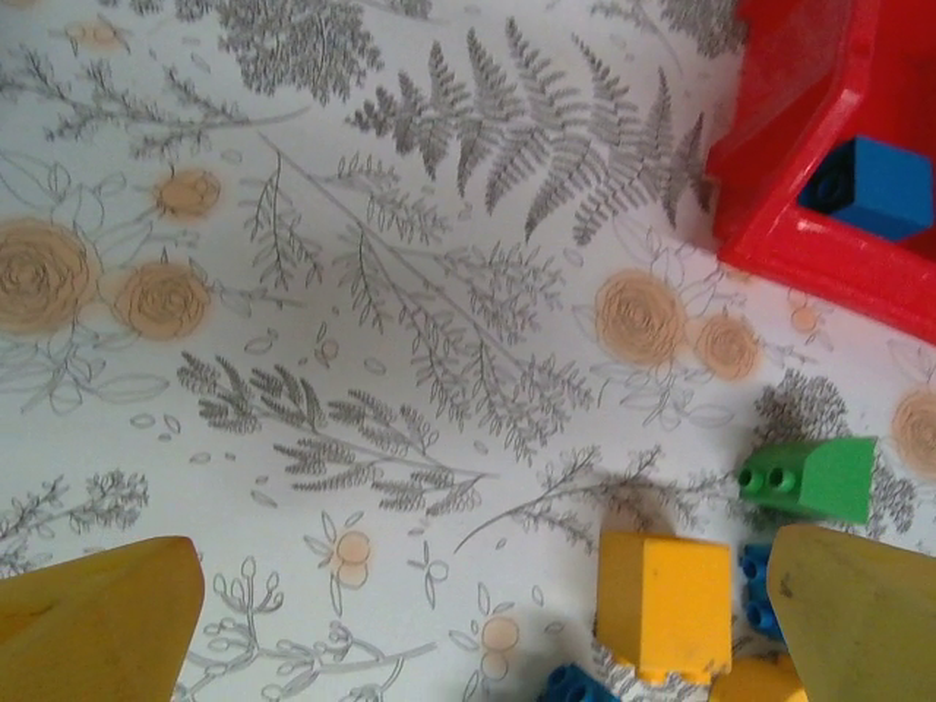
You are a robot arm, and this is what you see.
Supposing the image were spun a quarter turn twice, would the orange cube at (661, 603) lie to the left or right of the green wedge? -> right
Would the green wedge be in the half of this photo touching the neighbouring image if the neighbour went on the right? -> yes
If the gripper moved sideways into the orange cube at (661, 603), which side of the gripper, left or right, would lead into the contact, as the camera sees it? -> right
